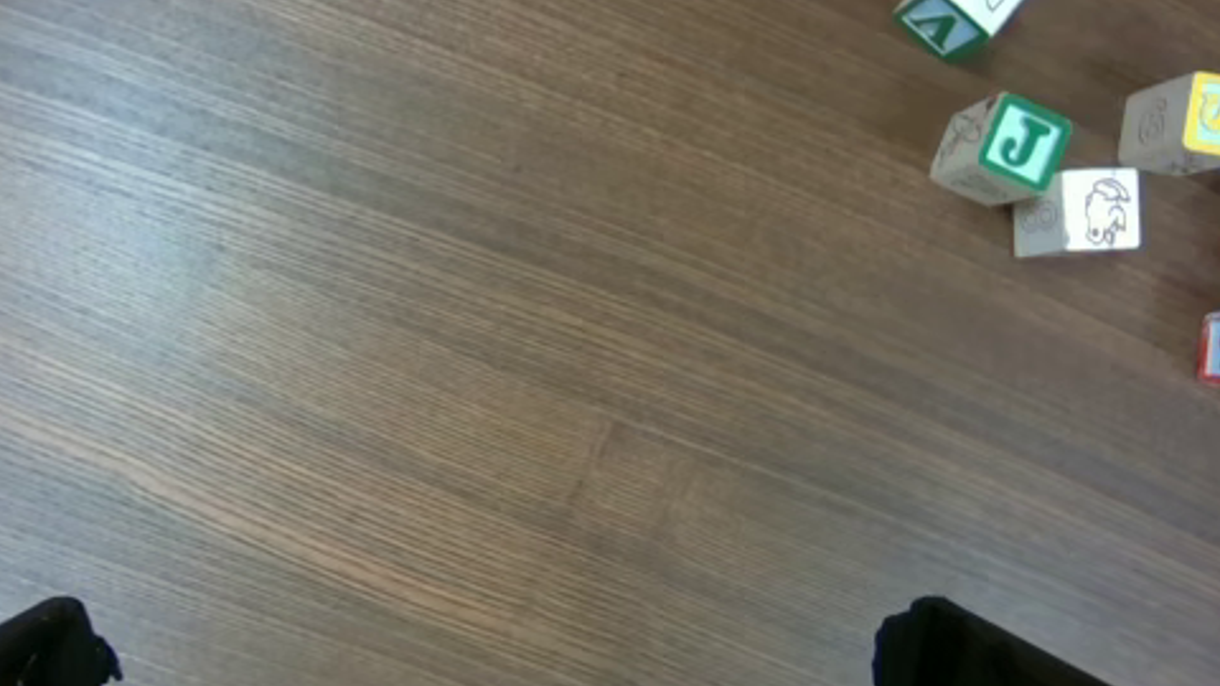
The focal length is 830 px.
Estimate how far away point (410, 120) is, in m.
0.32
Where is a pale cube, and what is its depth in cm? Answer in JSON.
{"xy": [1078, 219], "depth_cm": 30.9}
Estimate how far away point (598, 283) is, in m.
0.33
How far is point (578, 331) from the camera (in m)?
0.32
